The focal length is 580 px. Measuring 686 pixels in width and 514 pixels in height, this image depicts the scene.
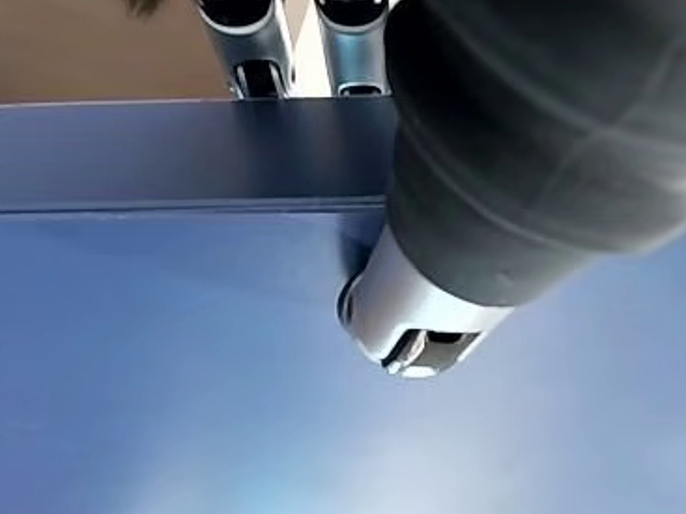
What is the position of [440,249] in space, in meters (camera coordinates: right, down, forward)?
(0.013, -0.001, 0.079)

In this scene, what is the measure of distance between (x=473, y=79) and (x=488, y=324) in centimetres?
4.1

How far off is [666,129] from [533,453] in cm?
11.1

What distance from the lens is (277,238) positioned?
10.4 cm

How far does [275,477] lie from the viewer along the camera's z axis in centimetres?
16.3

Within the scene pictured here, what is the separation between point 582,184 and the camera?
0.063 m

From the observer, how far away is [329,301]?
0.113 metres

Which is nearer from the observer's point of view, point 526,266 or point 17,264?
point 526,266

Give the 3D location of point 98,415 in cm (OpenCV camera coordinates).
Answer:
(-5.9, 3.9, 14.8)

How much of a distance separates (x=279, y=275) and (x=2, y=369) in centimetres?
7.2

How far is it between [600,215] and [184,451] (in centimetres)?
12.9

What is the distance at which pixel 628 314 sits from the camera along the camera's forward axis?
0.108m

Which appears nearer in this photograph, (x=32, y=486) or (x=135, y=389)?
(x=135, y=389)

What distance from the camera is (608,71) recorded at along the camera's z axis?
5.2 cm

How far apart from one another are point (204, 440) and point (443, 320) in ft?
0.293

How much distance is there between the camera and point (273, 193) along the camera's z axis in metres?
0.101

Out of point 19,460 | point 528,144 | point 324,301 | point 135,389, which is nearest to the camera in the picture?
point 528,144

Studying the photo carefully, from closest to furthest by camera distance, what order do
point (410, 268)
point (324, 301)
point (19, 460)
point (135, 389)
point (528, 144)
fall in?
point (528, 144) < point (410, 268) < point (324, 301) < point (135, 389) < point (19, 460)

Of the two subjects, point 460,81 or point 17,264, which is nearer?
point 460,81

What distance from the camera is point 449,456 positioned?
14.9 centimetres

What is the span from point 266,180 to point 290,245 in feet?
0.040

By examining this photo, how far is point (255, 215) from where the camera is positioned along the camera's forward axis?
0.101 m

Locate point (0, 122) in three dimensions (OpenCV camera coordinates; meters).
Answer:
(-0.062, -0.025, 0.116)
